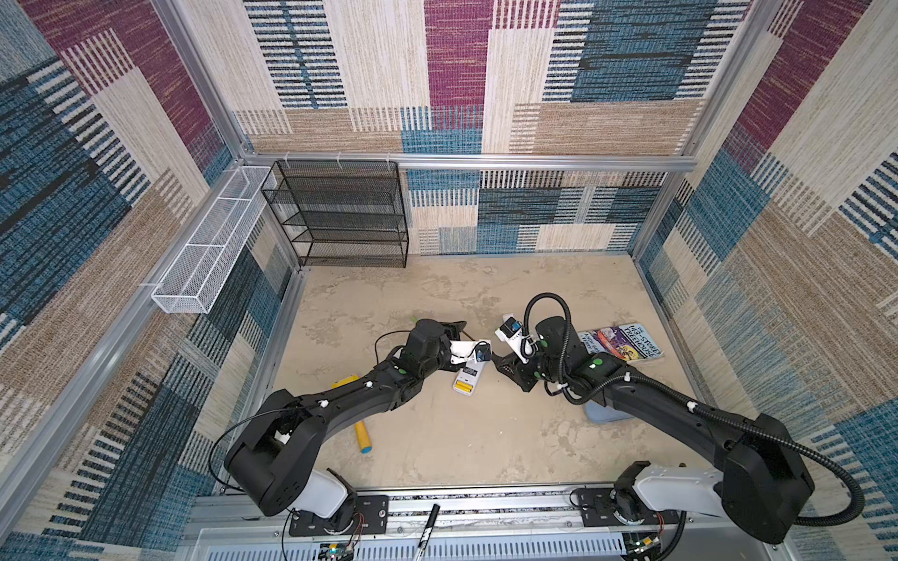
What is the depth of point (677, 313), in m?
1.068
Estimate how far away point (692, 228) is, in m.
0.986
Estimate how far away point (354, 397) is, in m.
0.540
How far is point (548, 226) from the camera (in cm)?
119.1
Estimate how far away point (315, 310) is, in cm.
109.4
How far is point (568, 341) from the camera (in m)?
0.636
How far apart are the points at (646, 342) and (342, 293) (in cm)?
92.0
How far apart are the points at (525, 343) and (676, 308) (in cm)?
63.0
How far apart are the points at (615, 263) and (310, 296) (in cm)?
102.3
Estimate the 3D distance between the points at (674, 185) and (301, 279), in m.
1.207
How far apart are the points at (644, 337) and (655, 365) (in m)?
0.081
